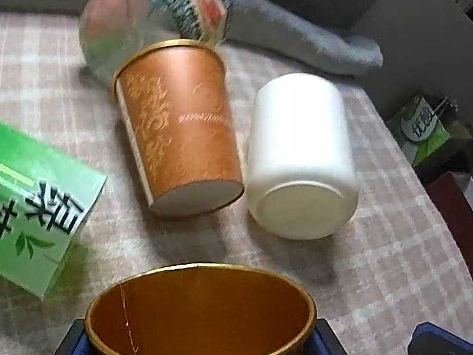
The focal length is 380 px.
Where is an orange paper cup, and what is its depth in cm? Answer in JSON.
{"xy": [172, 97], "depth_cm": 19.1}
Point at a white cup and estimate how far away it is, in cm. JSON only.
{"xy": [300, 164], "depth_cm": 20.6}
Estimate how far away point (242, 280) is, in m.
0.138
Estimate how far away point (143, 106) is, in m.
0.197
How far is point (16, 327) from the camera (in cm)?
15.5
